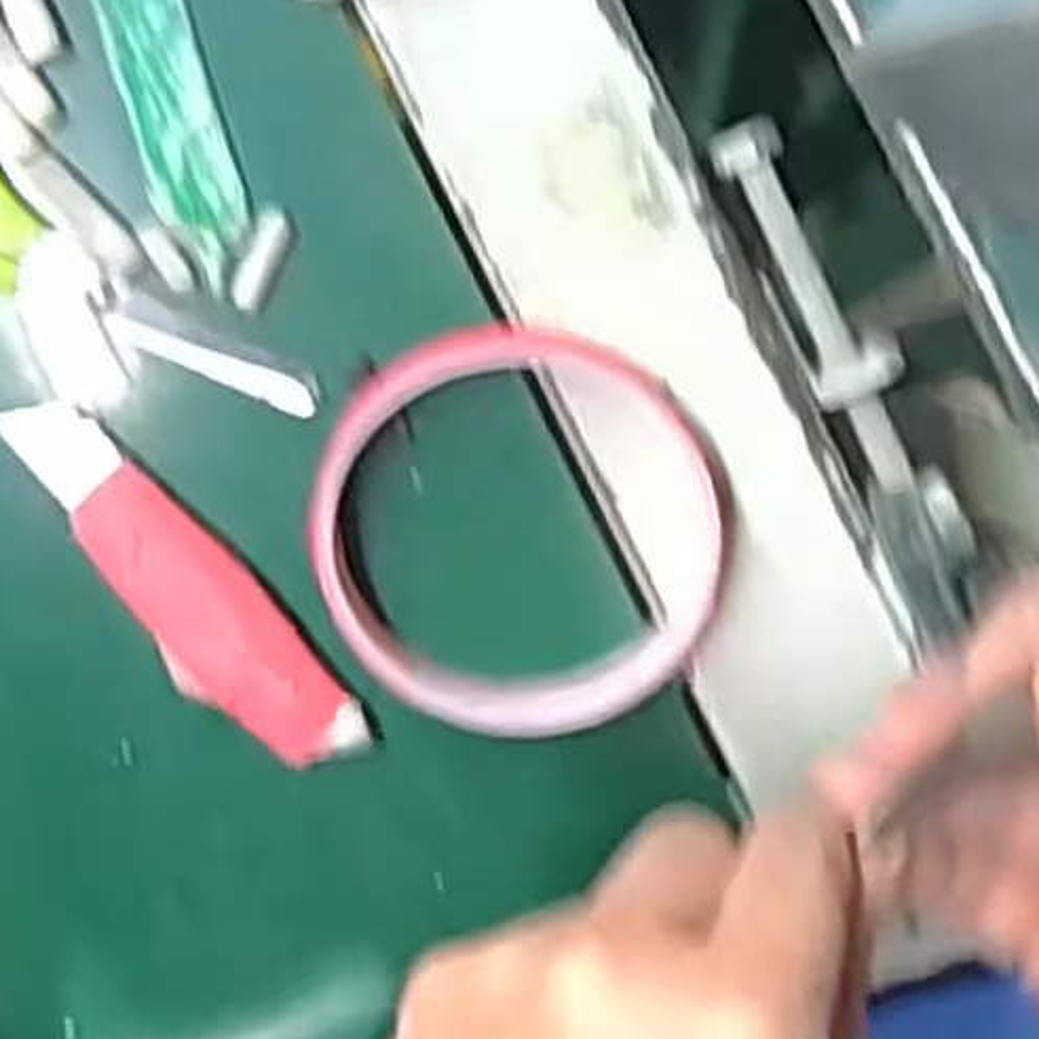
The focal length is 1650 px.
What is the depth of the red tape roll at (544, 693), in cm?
35.6
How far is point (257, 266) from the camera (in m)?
0.357
